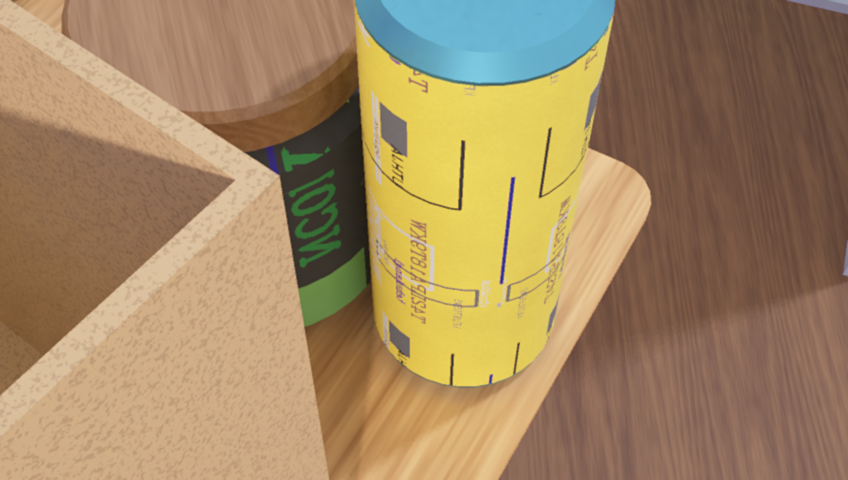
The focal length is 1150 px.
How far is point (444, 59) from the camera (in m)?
0.218
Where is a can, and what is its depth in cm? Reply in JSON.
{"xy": [474, 172], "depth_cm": 24.0}
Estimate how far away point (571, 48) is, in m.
0.220
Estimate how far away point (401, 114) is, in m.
0.234
